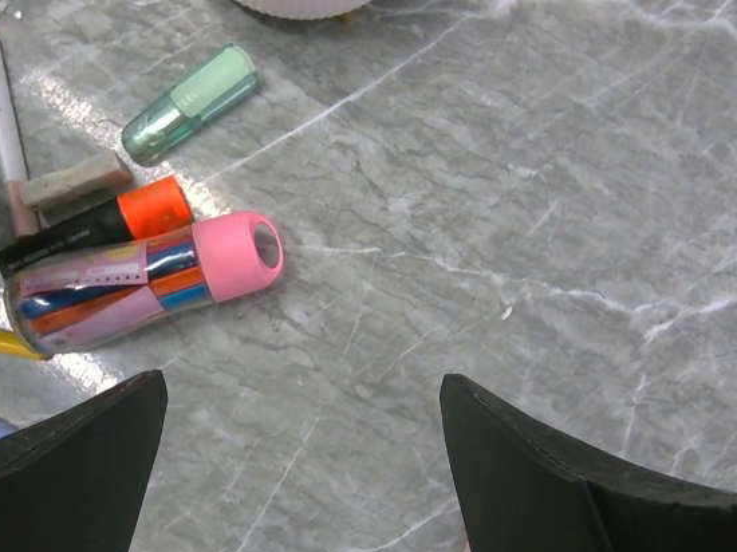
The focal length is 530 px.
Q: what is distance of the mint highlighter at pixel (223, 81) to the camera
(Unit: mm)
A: 290 mm.
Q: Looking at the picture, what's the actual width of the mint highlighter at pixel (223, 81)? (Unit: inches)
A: 1.0 in.
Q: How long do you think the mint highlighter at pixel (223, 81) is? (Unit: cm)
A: 8.4 cm.
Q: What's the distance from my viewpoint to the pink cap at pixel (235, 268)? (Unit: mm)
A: 259 mm.
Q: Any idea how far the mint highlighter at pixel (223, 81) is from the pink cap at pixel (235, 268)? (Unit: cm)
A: 11.2 cm.
